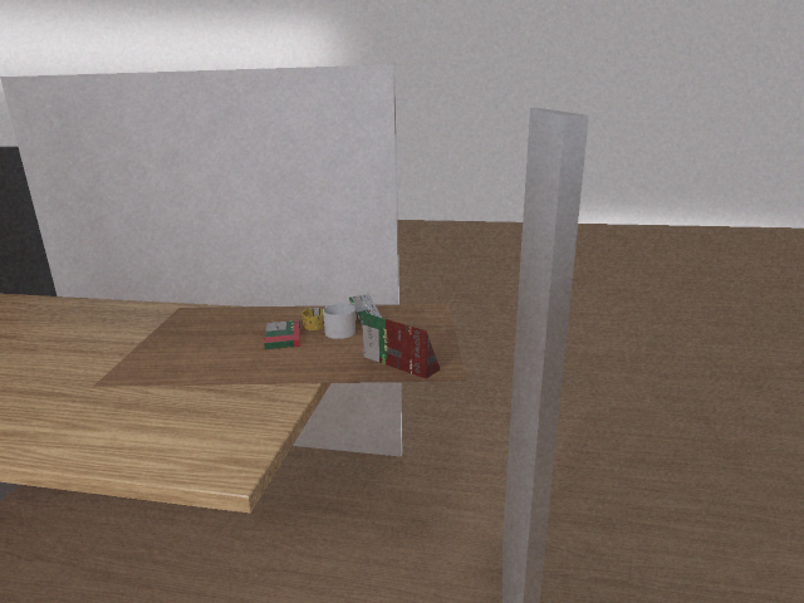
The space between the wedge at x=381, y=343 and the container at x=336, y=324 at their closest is 9.2 cm.
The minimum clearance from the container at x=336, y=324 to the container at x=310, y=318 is 1.1 cm.
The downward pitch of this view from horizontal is 20°.
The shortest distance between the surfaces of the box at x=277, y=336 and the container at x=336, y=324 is 5.5 cm.
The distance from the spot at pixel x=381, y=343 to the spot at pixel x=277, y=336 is 25.4 cm.
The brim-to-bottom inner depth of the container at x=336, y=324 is 5.3 cm.
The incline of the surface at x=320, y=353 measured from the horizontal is 0°.
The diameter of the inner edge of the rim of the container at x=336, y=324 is 6.9 cm.
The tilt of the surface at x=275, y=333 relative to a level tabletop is 0°.
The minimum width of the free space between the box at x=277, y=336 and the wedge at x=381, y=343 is 14.9 cm.
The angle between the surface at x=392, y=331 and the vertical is 0°.
